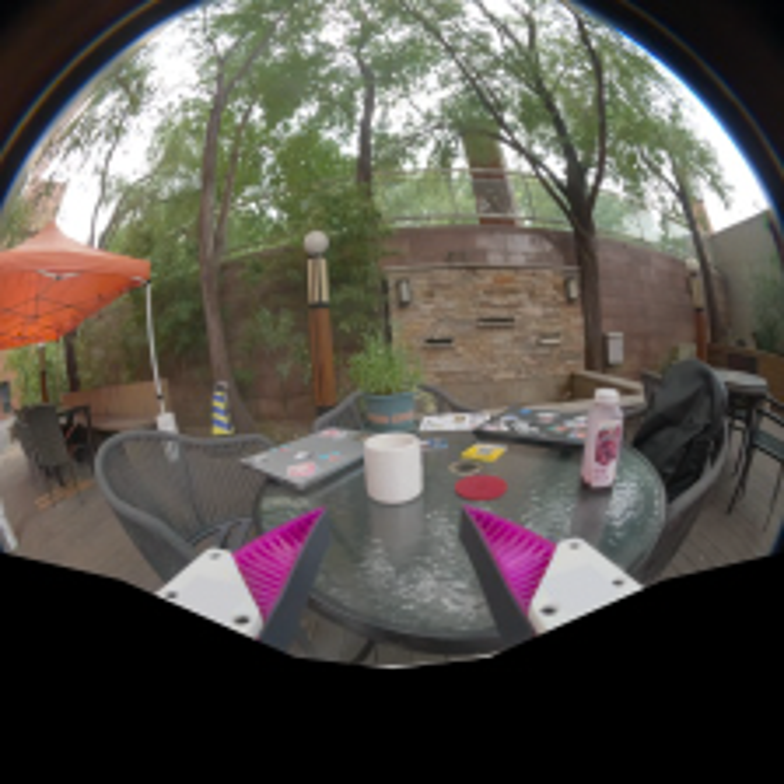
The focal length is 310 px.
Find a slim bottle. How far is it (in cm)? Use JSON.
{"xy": [607, 421], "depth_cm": 39.4}
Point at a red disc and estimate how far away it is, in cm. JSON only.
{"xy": [474, 488], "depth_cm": 49.0}
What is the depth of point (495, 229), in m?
3.157
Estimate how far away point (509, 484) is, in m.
0.483
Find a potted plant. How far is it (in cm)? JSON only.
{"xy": [386, 376], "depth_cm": 80.4}
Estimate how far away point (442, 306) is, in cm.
335.3
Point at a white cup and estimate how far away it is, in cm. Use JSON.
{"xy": [393, 460], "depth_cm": 46.3}
